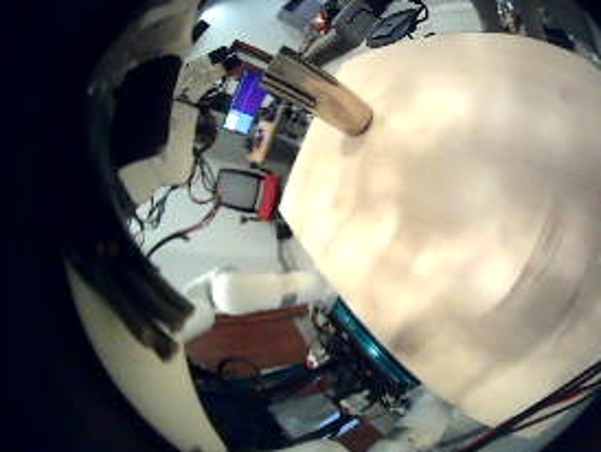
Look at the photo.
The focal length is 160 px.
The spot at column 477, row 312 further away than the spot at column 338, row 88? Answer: no
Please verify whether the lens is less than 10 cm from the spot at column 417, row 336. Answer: no
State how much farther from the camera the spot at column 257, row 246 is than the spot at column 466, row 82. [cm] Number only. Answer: 226.6
